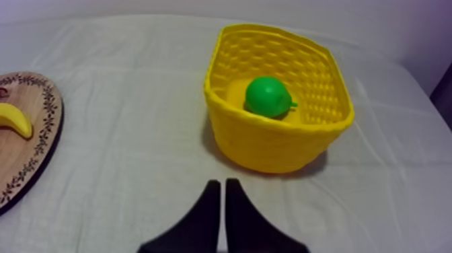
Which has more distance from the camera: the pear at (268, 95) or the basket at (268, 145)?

That would be the pear.

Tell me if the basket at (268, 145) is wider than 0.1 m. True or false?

True

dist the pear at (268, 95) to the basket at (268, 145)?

It comes to 10.1 cm.

